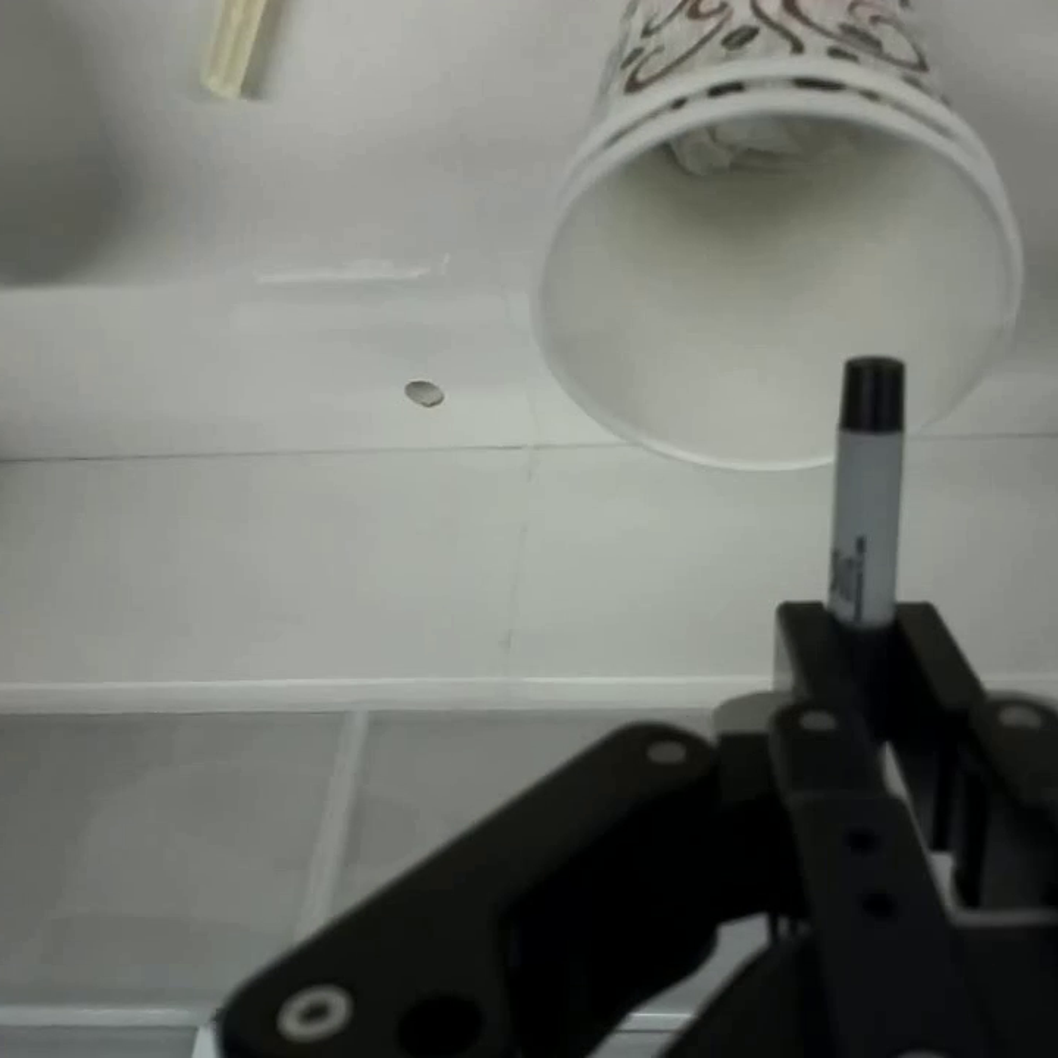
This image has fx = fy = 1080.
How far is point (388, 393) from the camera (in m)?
0.409
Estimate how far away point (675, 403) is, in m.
0.234
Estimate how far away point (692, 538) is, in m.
0.401
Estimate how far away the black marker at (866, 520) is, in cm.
15.3
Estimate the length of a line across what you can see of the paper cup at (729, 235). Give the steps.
Physical size ~ 7.9 cm
Opposite edges: (547, 235), (1017, 235)
Size in the image = 1017 - 547 = 470 px
